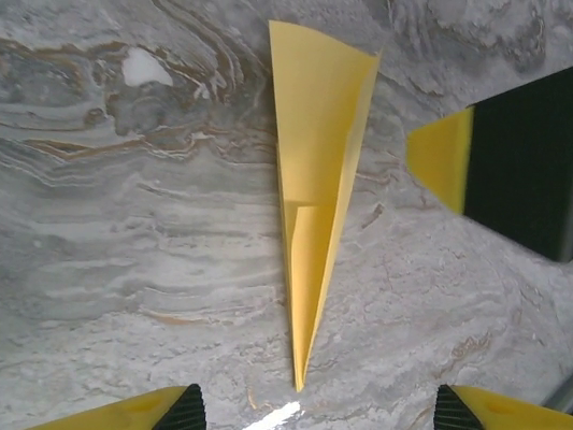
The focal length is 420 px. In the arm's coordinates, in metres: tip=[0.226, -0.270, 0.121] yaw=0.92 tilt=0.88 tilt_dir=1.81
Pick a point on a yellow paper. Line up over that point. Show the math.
Yellow paper: pixel (324, 77)
Spot straight below the gripper: (165, 372)
Gap right in the picture: about 0.077 m
Gap up in the picture: about 0.162 m
Picture right, in the arm's axes = (cos(yaw), sin(yaw)) = (cos(0.92), sin(0.92)) = (0.606, 0.796)
Picture up, in the arm's axes = (-sin(yaw), cos(yaw)) = (-0.796, 0.606)
Move = gap right * picture right + gap up * picture up = 0.077 * (0.606, 0.796) + 0.162 * (-0.796, 0.606) = (-0.082, 0.159) m
Target = tip + move = (0.226, -0.270) + (-0.082, 0.159) = (0.144, -0.111) m
Distance to move = sqrt((-0.082)^2 + 0.159^2) = 0.179 m
Lined up before the move (within 0.02 m)? 0.179 >= 0.02, so no
